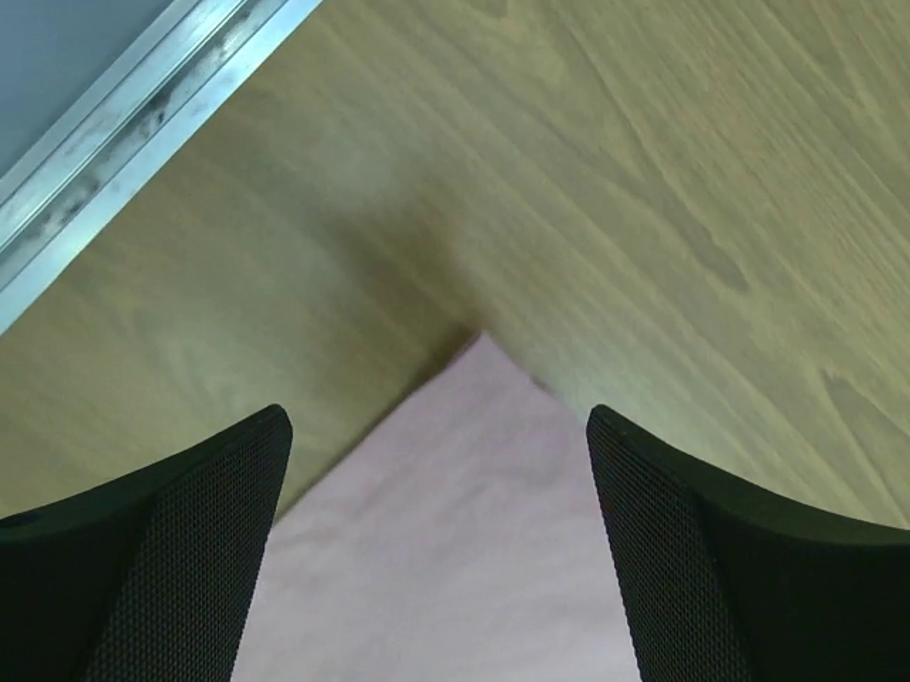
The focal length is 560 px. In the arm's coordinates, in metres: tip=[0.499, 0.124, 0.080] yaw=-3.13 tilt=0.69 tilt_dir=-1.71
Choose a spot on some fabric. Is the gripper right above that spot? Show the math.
Fabric: at (447, 557)
Spot straight below the gripper: (421, 368)
Offset right in the image ≈ 0.009 m
Offset up in the image ≈ -0.080 m
Image right, in the arm's axes = (cos(yaw), sin(yaw)) = (cos(-3.13), sin(-3.13)) = (-1.000, -0.012)
Image up, in the arm's axes = (-sin(yaw), cos(yaw)) = (0.012, -1.000)
Move = offset right × image right + offset up × image up = 0.009 × (-1.000, -0.012) + (-0.080) × (0.012, -1.000) = (-0.010, 0.080) m
Goal = tip + move = (0.499, 0.124) + (-0.010, 0.080) = (0.489, 0.204) m
Length of the move = √((-0.010)² + 0.080²) = 0.081 m
Lined up (within 0.02 m)? 0.081 ≥ 0.02, so no
